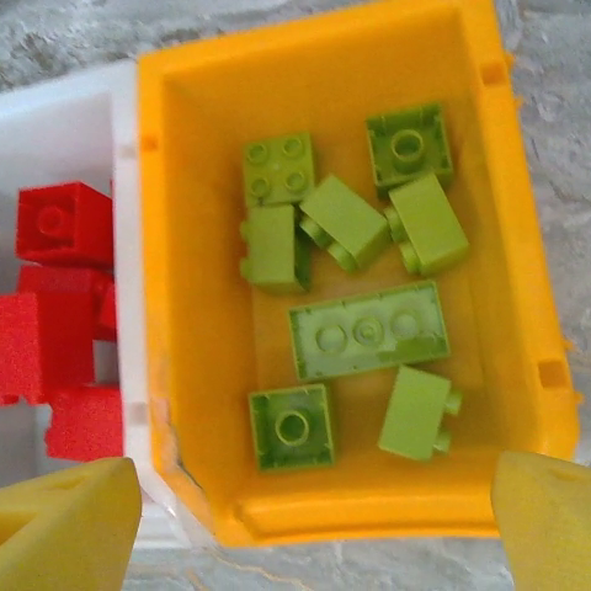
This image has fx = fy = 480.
Compared with the orange bin @ (x=193, y=246), which side is the white bin @ (x=75, y=122) on in the image, left or right?
left
For reaching the white bin @ (x=75, y=122), does the orange bin @ (x=193, y=246) go up or down in the picture?
up
Picture the gripper moving 10 cm forward the way it points: would its fingertips end up short of the white bin @ (x=75, y=122)? Return a boolean.
true
